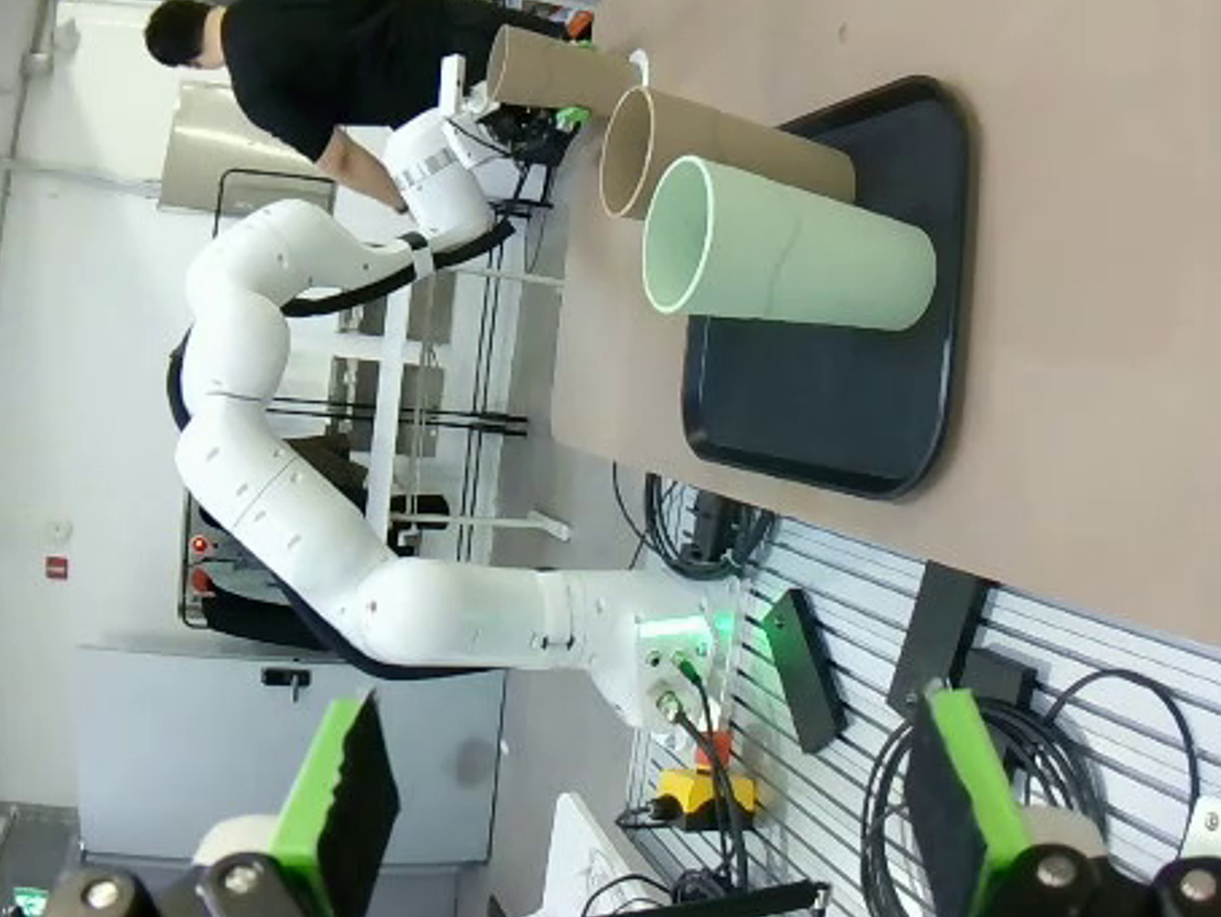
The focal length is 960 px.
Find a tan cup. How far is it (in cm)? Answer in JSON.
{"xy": [660, 130], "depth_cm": 55.7}
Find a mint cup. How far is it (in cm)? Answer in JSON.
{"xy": [743, 246], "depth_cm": 48.3}
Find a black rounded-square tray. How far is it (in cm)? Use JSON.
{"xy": [835, 407], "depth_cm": 63.7}
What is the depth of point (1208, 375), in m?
0.362
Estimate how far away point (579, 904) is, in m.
1.196
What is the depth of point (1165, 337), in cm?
38.5
